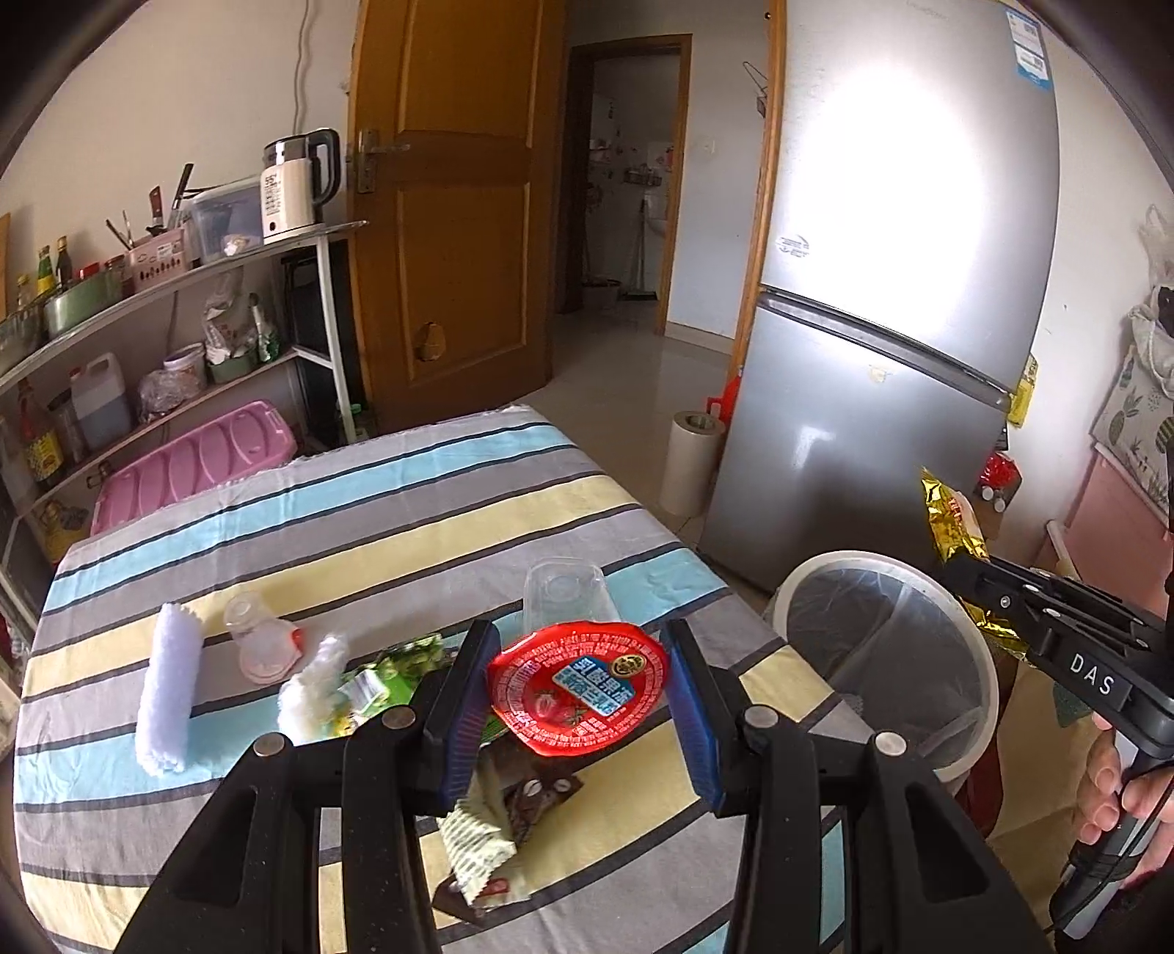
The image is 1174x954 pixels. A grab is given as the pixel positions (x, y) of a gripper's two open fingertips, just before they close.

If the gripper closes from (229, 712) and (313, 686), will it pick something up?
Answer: No

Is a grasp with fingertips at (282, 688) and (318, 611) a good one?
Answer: No

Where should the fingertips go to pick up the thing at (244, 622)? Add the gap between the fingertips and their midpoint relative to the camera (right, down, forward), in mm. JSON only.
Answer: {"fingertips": [[218, 660], [310, 615]], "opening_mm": 71, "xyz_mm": [-192, 75, 215]}

